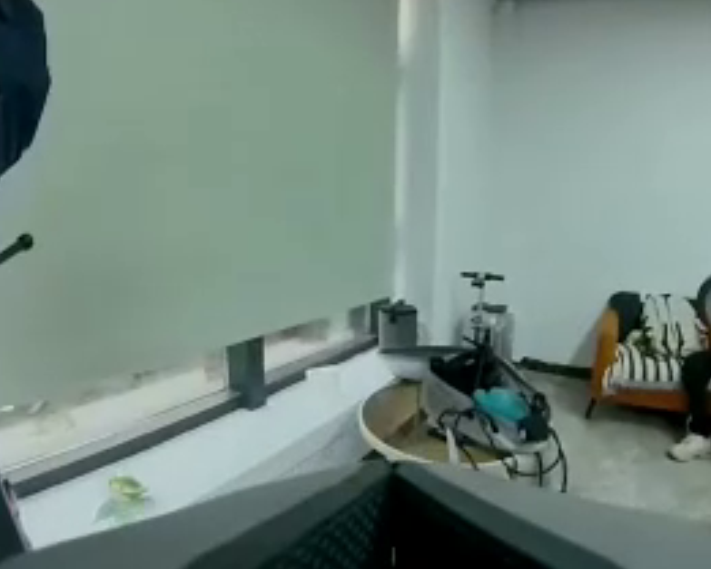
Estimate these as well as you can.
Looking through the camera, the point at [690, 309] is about one thousand nine hundred seventeen millimetres away.
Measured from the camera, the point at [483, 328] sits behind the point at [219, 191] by nine hundred fifty-eight millimetres.
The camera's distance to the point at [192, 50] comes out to nine hundred seventy-five millimetres.
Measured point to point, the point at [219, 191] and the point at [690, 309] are two thousand four hundred sixty-four millimetres apart.
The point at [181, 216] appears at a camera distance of one thousand forty-three millimetres.
